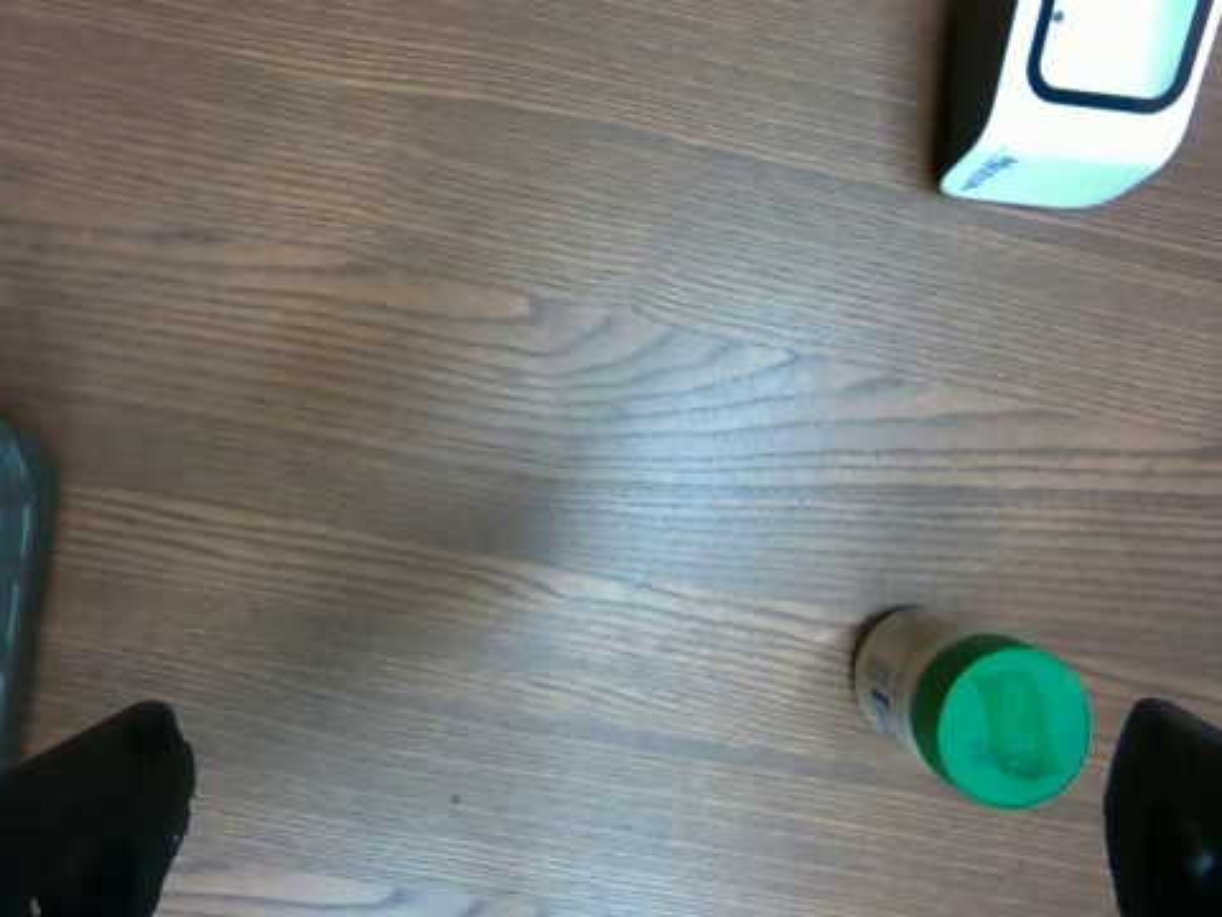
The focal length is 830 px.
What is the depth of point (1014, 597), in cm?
41.4
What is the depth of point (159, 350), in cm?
37.4
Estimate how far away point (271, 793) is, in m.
0.381
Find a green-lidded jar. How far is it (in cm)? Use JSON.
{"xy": [978, 699], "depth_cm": 32.5}
